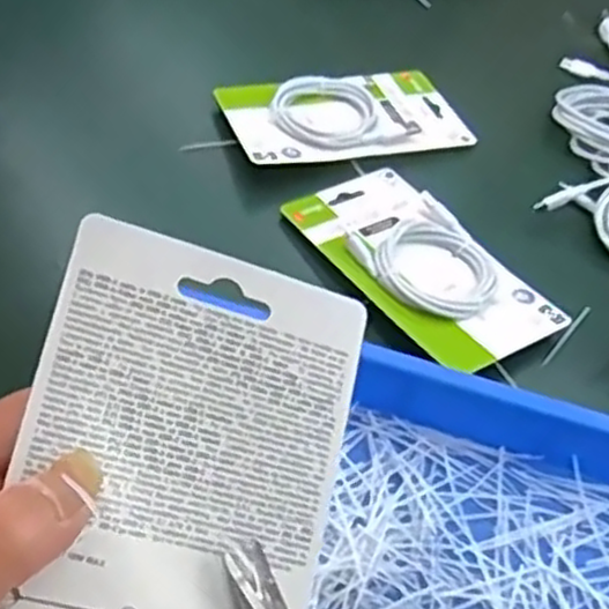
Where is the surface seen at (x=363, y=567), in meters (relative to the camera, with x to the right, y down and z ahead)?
(0.029, 0.131, 0.412)

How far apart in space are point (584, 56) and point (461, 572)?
1.492 ft

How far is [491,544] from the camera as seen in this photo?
0.441 meters

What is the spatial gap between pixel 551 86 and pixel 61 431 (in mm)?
554

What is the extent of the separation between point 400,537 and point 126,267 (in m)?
0.246

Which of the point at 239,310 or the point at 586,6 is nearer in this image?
the point at 239,310

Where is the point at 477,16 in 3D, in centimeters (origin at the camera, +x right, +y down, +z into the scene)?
(14.1, -23.6, 72.0)

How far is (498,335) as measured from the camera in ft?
1.675

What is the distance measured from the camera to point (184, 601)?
244 mm

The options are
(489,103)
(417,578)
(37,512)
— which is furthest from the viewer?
(489,103)

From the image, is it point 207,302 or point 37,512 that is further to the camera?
point 207,302

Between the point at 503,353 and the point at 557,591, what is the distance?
0.137 m

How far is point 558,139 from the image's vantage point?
650 mm

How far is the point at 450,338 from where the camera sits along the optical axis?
514 millimetres

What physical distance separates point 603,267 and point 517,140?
0.418ft

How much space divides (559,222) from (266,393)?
39.5cm

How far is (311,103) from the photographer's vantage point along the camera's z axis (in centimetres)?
62.2

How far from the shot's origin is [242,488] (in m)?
0.257

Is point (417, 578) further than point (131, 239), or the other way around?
point (417, 578)

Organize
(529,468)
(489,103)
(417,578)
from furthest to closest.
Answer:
(489,103)
(529,468)
(417,578)

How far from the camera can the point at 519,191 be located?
2.052 feet

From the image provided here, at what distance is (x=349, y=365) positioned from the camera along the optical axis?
27.9 centimetres

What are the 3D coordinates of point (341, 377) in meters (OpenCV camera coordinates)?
(0.012, 0.024, 0.276)
